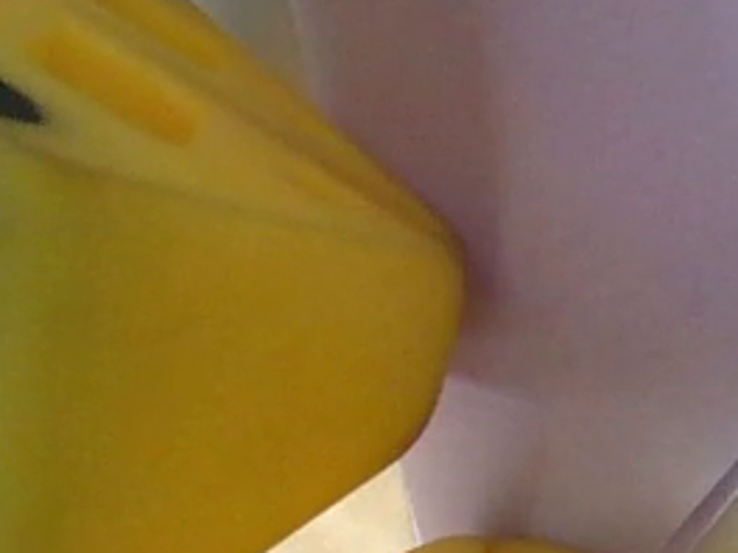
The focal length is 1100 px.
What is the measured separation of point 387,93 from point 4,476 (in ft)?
0.165

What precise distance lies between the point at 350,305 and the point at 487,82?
27mm

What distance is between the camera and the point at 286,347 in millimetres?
65

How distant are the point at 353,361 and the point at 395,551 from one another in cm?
4.0

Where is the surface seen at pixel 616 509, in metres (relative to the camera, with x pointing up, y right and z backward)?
(-0.018, 0.020, -0.088)

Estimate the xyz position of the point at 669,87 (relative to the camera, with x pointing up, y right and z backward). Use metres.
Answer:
(0.013, 0.021, -0.076)

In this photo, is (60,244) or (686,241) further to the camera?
(686,241)

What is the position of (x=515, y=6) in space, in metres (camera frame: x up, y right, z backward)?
(0.021, 0.011, -0.083)

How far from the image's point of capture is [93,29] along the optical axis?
0.219 feet

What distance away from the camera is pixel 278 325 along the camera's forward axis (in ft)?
0.209

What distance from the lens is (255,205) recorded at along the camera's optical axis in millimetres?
61

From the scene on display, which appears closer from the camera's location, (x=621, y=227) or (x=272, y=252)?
(x=272, y=252)

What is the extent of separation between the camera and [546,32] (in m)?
0.081

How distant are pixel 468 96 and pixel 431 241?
0.017 metres

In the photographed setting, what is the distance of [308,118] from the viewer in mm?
86

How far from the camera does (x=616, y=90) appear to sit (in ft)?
0.258

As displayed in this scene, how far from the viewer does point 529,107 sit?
84mm

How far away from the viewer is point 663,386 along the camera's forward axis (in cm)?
8.2

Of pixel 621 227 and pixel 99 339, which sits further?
pixel 621 227
